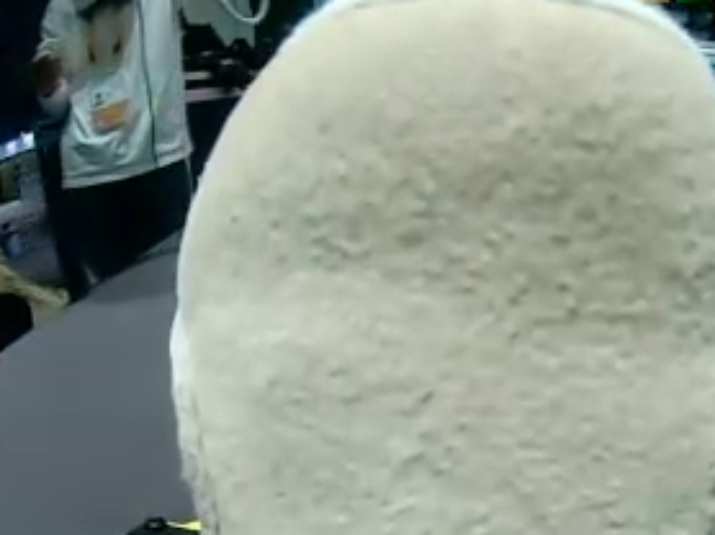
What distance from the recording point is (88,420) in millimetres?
231

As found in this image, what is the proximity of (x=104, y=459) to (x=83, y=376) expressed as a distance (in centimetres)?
9.3

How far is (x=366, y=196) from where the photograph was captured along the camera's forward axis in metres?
0.050

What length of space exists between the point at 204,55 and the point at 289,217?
2270 millimetres

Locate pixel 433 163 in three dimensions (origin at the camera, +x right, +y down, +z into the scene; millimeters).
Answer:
(6, -9, 48)

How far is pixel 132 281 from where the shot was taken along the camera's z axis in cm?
44.0

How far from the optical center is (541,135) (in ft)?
0.147

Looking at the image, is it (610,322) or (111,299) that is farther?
(111,299)

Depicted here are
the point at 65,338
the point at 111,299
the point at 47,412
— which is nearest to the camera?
the point at 47,412

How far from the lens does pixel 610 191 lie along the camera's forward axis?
0.044 meters

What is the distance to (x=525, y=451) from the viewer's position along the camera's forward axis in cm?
4.5

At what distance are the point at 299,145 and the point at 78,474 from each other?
200 millimetres

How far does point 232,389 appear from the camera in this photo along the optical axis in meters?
0.056

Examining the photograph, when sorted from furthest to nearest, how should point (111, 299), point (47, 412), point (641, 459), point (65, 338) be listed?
point (111, 299) → point (65, 338) → point (47, 412) → point (641, 459)

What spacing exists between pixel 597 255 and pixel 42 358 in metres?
0.358

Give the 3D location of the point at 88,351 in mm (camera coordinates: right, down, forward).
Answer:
(-172, 47, 312)

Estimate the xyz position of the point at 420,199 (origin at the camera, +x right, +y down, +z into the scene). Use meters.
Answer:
(0.005, -0.006, 0.048)

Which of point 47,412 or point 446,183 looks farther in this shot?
point 47,412

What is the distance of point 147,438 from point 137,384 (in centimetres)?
5.6

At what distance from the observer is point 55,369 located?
0.965 feet

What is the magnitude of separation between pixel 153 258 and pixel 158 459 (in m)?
0.336

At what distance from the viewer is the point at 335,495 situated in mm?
50
